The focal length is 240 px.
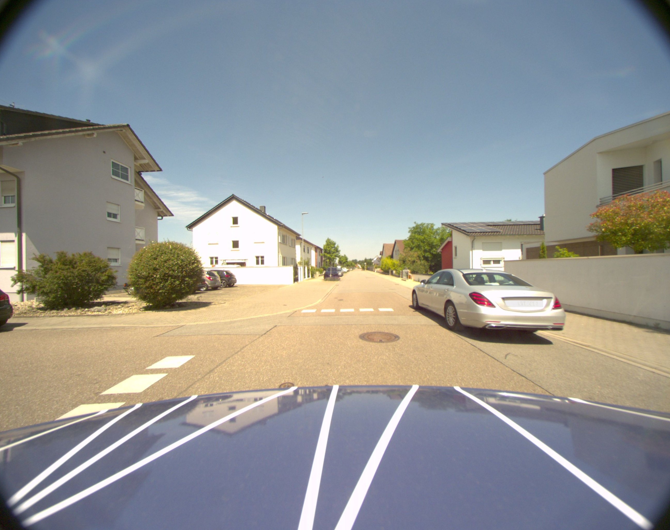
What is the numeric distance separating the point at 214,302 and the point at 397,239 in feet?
176

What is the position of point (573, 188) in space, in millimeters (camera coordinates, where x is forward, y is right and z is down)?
(11883, 12061, -3834)

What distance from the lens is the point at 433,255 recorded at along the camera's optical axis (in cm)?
4198

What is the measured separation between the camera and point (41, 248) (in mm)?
11705

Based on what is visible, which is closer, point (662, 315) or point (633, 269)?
point (662, 315)

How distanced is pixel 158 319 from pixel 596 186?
1904 centimetres

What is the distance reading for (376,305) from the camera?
10.7m

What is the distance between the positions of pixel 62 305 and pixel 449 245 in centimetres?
3003

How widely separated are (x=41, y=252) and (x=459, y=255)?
97.0 feet

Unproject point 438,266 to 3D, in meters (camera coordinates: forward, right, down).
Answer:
(43.74, 19.38, 0.38)

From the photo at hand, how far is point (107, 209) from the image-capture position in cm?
1492

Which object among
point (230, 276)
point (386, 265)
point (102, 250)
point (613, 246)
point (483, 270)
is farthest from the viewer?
point (386, 265)

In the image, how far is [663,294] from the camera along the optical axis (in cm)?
532

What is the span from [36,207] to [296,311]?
1390cm

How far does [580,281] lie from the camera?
7.22 meters

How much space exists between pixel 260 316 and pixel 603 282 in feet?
34.7

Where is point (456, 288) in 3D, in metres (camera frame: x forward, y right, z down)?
(5.88, 3.03, 0.58)

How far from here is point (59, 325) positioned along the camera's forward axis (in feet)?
24.7

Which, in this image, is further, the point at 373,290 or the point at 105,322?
the point at 373,290

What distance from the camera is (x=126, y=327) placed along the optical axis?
7.16 metres

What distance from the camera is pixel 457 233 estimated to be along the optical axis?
24179mm

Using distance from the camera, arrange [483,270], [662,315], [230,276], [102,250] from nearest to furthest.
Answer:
1. [662,315]
2. [102,250]
3. [230,276]
4. [483,270]

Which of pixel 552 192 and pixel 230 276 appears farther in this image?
pixel 230 276
